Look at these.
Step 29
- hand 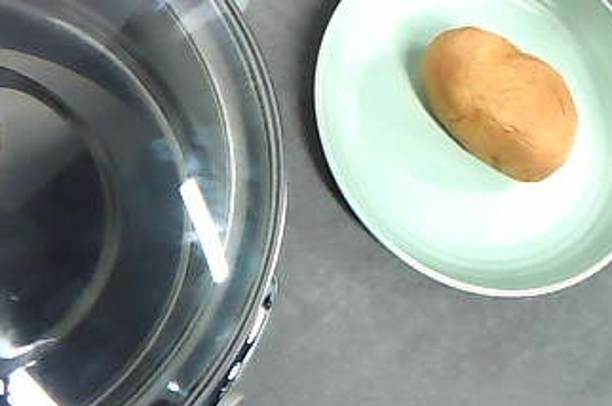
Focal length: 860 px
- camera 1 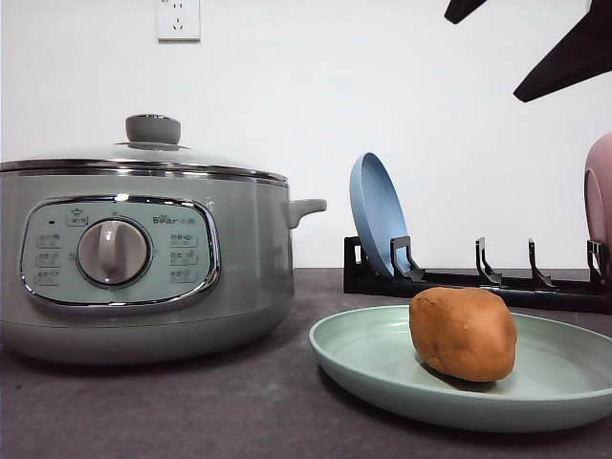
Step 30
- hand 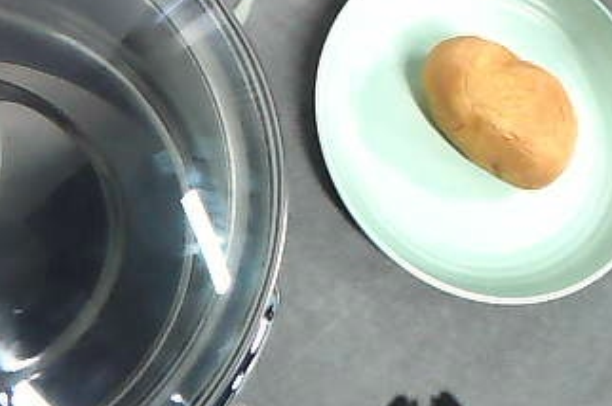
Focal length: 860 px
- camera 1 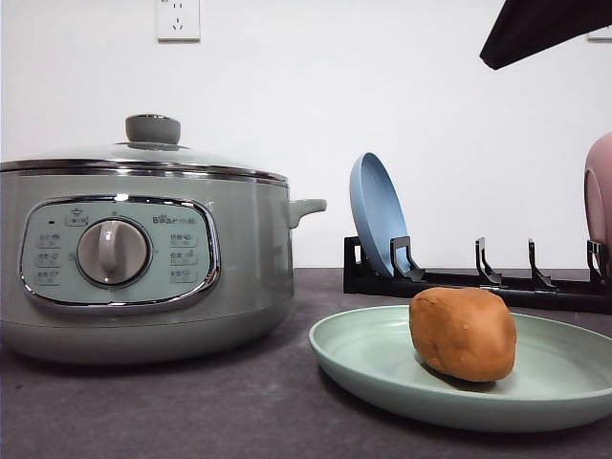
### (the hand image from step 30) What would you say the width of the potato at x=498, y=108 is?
6.0 cm

